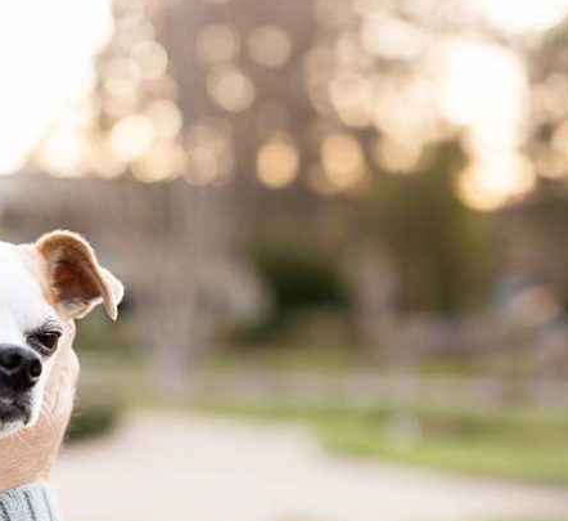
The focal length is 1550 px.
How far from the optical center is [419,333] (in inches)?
1077

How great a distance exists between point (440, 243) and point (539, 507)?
45.8 ft

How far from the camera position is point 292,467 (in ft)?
50.7

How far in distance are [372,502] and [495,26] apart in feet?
57.5

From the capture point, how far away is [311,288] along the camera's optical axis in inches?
1173

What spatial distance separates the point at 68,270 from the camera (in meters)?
1.69

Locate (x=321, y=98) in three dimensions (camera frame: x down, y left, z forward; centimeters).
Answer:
(-315, -74, 3069)

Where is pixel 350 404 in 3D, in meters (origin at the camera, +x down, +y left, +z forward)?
(2.03, -0.94, 21.85)

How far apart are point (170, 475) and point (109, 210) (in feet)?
34.0

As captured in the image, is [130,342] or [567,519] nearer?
[567,519]

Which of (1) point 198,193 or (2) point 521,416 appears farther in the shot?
(1) point 198,193

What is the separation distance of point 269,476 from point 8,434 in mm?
13493

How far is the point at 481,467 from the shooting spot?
14982 millimetres

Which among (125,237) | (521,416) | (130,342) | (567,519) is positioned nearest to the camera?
(567,519)

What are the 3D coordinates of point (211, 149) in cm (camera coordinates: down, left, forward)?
(-179, 118, 2539)

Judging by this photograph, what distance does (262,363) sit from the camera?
2865 cm

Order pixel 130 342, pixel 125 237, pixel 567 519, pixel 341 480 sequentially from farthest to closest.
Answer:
pixel 130 342
pixel 125 237
pixel 341 480
pixel 567 519

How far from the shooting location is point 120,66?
76.3ft

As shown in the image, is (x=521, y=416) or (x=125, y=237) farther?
(x=125, y=237)

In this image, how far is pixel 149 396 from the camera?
957 inches

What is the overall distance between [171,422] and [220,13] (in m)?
10.9

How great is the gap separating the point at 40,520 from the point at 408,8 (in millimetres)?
27611

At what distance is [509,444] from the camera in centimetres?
1743
